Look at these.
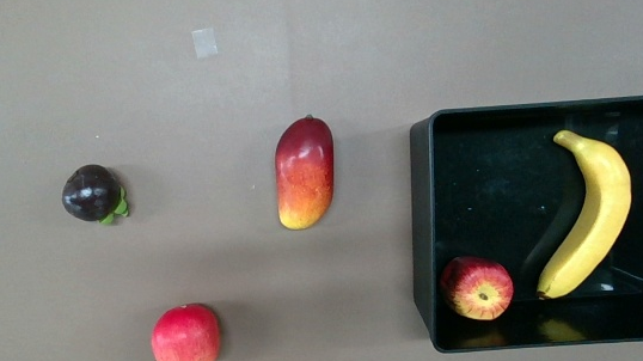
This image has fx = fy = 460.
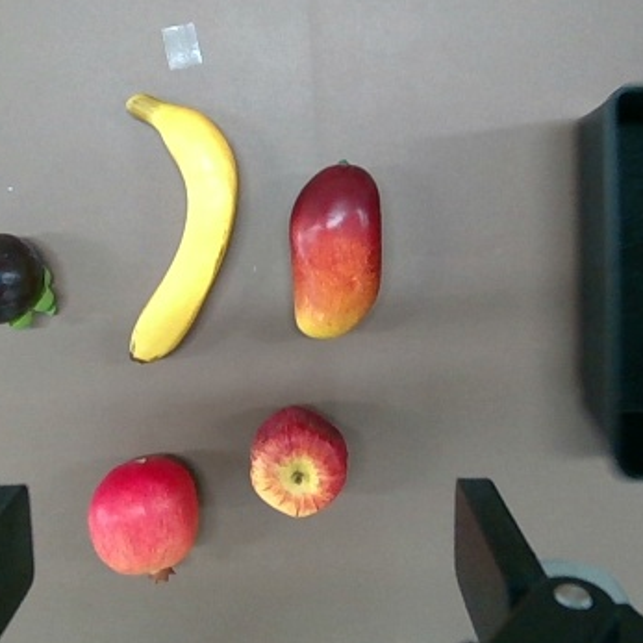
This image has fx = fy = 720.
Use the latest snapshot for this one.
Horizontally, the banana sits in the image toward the left.
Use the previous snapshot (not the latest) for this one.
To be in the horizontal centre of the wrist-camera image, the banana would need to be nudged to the left.
